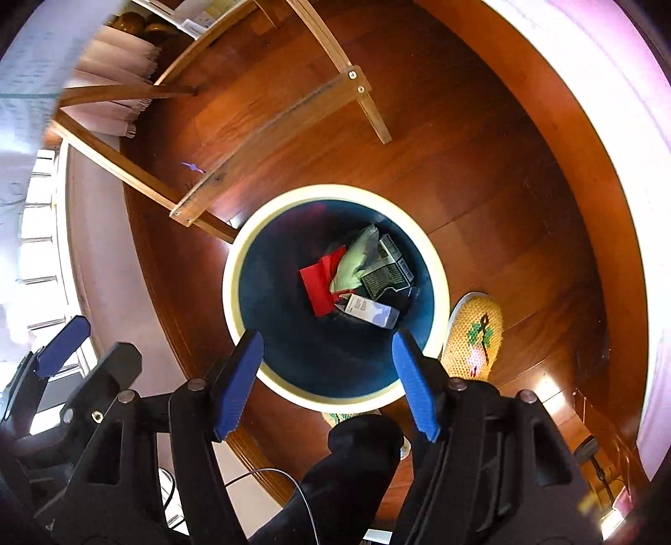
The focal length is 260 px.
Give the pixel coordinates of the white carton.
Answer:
(371, 311)

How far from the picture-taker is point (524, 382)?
1.243ft

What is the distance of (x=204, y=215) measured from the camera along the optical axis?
44.7 cm

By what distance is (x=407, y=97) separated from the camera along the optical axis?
0.42 m

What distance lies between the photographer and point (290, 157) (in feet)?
1.64

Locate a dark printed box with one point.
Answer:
[387, 273]

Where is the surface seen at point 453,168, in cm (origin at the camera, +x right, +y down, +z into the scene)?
(22.7, -17.0, 40.7)

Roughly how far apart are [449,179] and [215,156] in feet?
1.75

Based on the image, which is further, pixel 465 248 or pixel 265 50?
pixel 265 50

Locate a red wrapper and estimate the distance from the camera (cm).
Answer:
(319, 284), 42.6 cm

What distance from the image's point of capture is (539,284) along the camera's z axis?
36.6cm

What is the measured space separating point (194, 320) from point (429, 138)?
698mm

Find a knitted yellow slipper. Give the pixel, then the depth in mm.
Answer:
(476, 335), 385 mm

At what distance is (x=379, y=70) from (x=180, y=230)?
62.2cm

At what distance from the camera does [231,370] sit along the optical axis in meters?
0.08

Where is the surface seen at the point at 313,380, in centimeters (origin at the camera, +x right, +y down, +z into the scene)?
(-2.0, 15.2, 30.6)

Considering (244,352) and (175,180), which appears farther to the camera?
(175,180)

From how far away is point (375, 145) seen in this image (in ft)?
1.47

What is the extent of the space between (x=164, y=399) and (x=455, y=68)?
0.64 m

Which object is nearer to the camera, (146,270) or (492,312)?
(492,312)

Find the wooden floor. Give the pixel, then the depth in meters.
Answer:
(503, 176), 0.375 meters

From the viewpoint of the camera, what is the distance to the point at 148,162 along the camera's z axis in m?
0.65

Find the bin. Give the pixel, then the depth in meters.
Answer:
[228, 293], 0.269 meters
